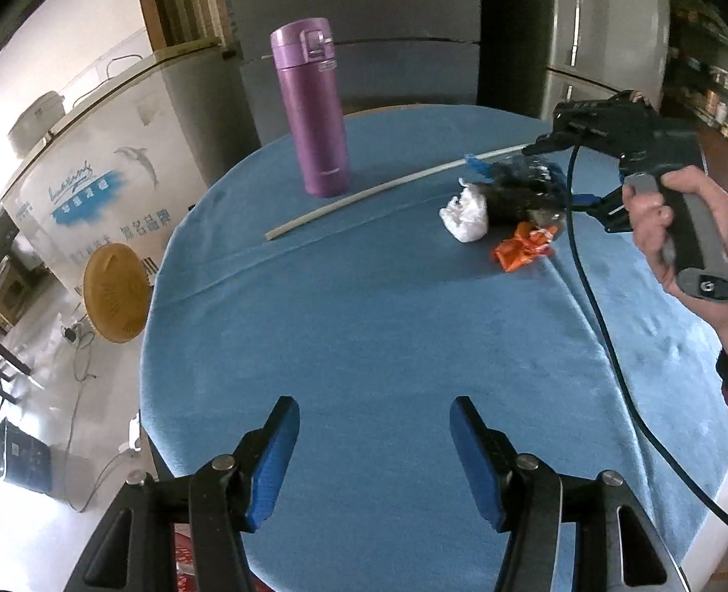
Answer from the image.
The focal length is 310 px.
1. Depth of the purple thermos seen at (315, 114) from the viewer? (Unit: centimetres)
Approximately 29.1 cm.
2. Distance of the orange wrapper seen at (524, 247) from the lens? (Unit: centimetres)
26.6 cm.
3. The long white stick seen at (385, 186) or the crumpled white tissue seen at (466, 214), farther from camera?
The long white stick is farther.
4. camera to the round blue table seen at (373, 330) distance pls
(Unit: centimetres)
Somewhere near 24.8 cm.
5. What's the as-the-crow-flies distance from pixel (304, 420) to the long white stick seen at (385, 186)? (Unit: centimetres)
Around 29.0 cm, point to point.
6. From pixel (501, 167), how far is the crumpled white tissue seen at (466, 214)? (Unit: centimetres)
Approximately 6.5 cm.
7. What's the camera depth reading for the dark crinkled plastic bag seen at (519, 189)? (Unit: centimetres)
26.9 cm.
